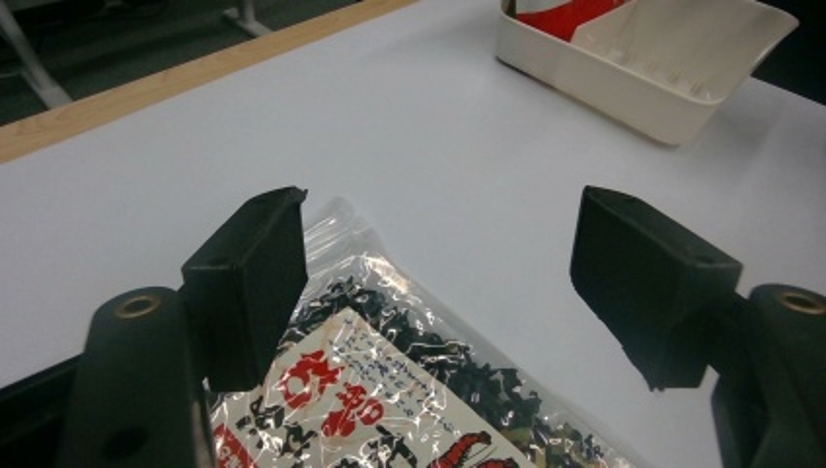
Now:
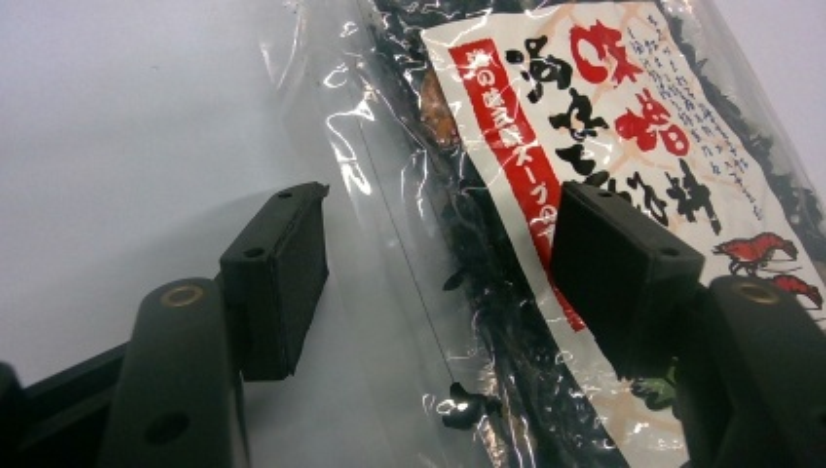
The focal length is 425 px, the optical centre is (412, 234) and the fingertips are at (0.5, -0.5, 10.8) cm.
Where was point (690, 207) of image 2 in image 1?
[388, 460]
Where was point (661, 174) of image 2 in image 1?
[363, 446]
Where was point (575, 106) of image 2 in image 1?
[290, 433]
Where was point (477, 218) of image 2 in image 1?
out of view
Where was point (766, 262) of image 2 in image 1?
[462, 463]
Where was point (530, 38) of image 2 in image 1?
[252, 402]
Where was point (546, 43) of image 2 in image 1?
[262, 401]
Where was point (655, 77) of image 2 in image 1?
[355, 365]
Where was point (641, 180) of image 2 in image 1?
[347, 461]
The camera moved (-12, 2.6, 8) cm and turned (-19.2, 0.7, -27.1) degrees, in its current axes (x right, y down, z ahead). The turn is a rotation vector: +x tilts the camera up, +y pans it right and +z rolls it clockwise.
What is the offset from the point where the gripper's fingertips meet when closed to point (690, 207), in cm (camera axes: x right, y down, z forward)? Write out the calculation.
In image 1: (388, 460)
Lens distortion: small
With the camera's turn undone = (388, 460) rotated by (19.2, -0.7, 27.1) degrees = (326, 273)
Disparity in x = 326 - 690 = -364 px
Pixels from centre = 326 - 412 = -86 px
Depth = (focal length * move right - pixels from centre * move ahead) / disparity = (425 * (-12) - (-86) * 8) / (-364) = (-5100 - (-688)) / (-364) = -4412 / (-364) = 12.1 cm
Right of the camera = (x - centre x) * depth / focal length = (690 - 412) * 12.1 / 425 = 7.9 cm
Down from the camera = (y - centre y) * depth / focal length = (207 - 234) * 12.1 / 425 = -0.8 cm
Offset = (right, down, depth) - fingertips = (7.9, -0.8, 12.1) - (0.5, -0.5, 10.8) = (7.4, -0.3, 1.3) cm
Would closing now pinch that exact spot? no
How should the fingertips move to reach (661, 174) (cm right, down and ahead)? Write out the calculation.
In image 1: (363, 446)
Lens distortion: small
With the camera's turn undone = (363, 446) rotated by (19.2, -0.7, 27.1) degrees = (310, 252)
Disparity in x = 310 - 661 = -351 px
Pixels from centre = 310 - 412 = -102 px
Depth = (focal length * move right - pixels from centre * move ahead) / disparity = (425 * (-12) - (-102) * 8) / (-351) = (-5100 - (-816)) / (-351) = -4284 / (-351) = 12.2 cm
Right of the camera = (x - centre x) * depth / focal length = (661 - 412) * 12.2 / 425 = 7.1 cm
Down from the camera = (y - centre y) * depth / focal length = (174 - 234) * 12.2 / 425 = -1.7 cm
Offset = (right, down, depth) - fingertips = (7.1, -1.7, 12.2) - (0.5, -0.5, 10.8) = (6.6, -1.2, 1.4) cm
Would closing now pinch that exact spot? no
